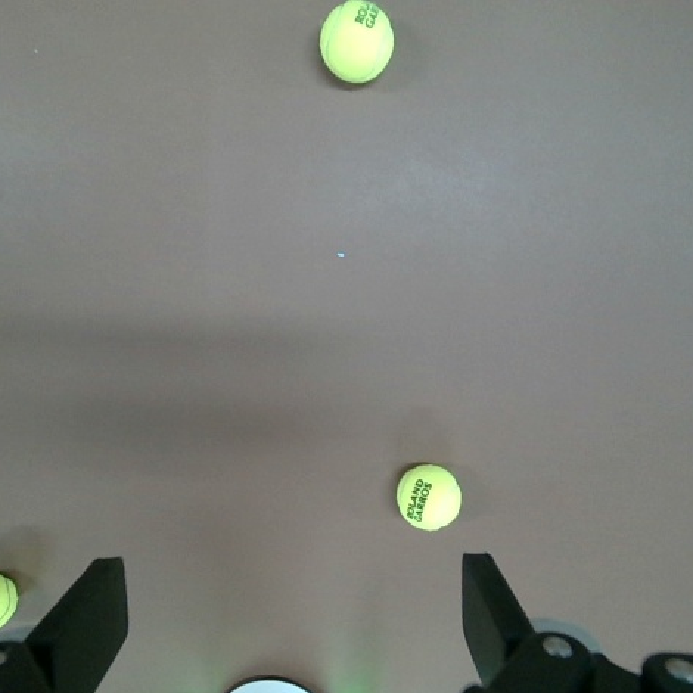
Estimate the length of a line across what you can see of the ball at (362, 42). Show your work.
Real size ≈ 6.6 cm
Edges: (320, 42), (392, 42)
Apparent size = 392 - 320 = 72 px
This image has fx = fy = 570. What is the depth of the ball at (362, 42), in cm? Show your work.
Distance = focal length × real size / apparent size = 570 × 6.6 / 72 = 52.2 cm
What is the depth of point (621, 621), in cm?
67.6
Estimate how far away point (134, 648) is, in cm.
69.1
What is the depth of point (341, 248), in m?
0.597
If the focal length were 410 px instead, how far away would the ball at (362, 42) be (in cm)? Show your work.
Distance = focal length × real size / apparent size = 410 × 6.6 / 72 = 37.6 cm
